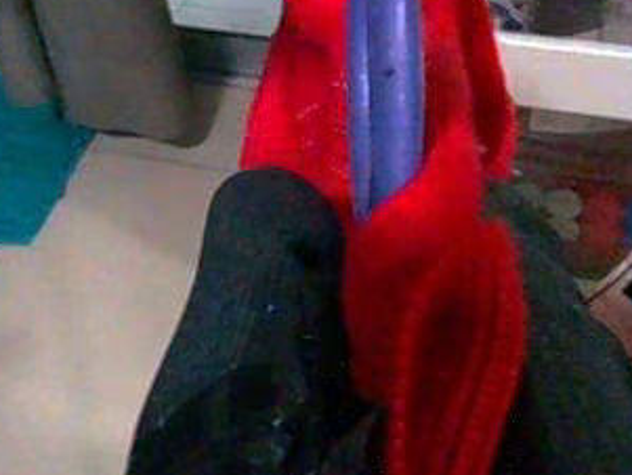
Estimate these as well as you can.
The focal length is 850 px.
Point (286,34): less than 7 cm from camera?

No

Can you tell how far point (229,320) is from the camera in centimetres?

Approximately 6.6 cm

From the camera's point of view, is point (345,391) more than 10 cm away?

No

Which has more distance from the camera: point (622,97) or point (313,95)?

Point (622,97)

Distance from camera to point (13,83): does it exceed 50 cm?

Yes

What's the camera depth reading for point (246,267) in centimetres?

Approximately 7.0 cm

